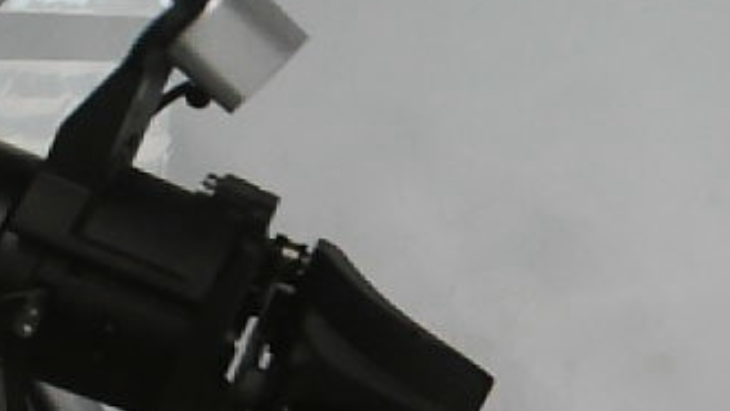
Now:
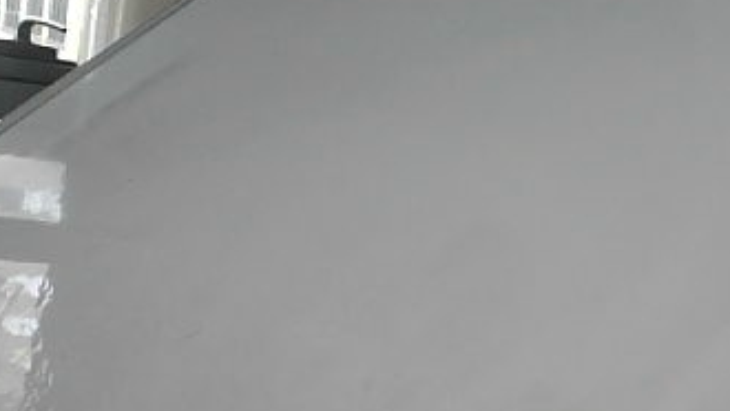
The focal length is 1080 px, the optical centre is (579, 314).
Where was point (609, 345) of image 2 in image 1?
[723, 271]
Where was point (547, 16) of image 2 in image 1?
out of view
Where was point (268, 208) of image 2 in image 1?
[353, 48]
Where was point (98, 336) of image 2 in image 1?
hidden
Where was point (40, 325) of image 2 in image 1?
hidden
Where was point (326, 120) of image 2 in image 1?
out of view
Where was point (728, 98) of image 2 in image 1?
out of view
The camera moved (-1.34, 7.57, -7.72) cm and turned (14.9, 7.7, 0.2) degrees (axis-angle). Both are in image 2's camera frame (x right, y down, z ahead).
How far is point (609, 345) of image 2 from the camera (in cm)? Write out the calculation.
In image 1: (723, 271)
Lens distortion: small
Corrected for the turn = (723, 271) rotated by (-14.9, -7.7, -0.2) degrees = (578, 555)
Disparity in y = 555 - 345 = 210 px
Pixels from centre = 555 - 314 = 241 px
Depth = (focal length × move down - pixels from centre × move ahead) / disparity = (1080 × 7.57 - 241 × (-7.72)) / 210 = (8175.6 - (-1860.52)) / 210 = 10036.12 / 210 = 47.8 cm
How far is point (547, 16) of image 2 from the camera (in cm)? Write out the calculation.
In image 1: out of view, so can't triangulate
Depth by eye ≈ 72.1 cm
